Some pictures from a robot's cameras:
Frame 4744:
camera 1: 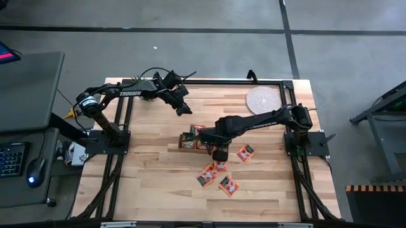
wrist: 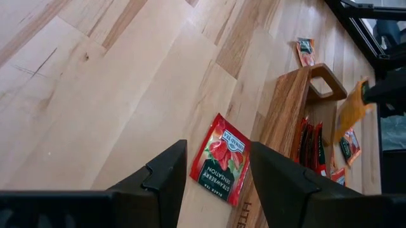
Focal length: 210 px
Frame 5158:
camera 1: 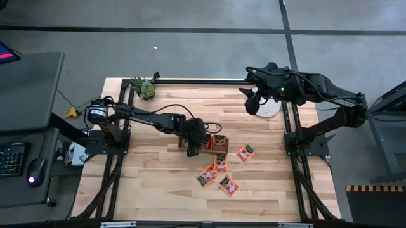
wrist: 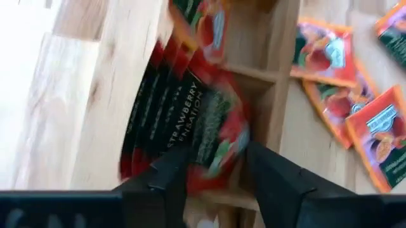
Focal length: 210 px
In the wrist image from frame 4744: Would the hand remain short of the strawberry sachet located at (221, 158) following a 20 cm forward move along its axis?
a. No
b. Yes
a
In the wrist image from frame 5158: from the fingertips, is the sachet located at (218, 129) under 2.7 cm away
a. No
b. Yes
b
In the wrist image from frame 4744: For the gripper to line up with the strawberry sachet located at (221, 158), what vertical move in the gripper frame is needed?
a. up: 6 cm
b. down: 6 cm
b
